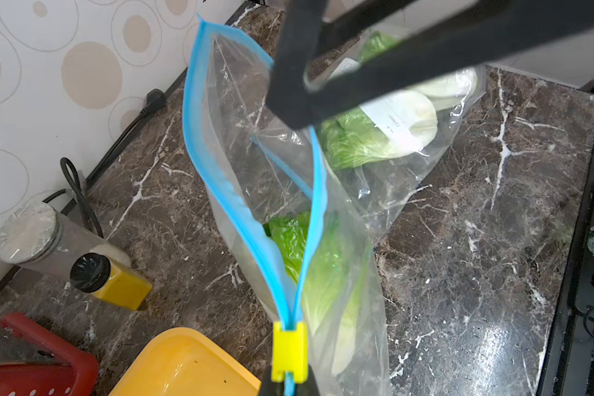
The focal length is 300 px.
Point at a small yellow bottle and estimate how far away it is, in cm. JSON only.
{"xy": [102, 278], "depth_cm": 36.1}
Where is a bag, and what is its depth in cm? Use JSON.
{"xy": [386, 142], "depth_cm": 42.9}
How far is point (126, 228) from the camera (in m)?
0.503
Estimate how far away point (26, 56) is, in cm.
43.9
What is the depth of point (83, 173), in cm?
57.7
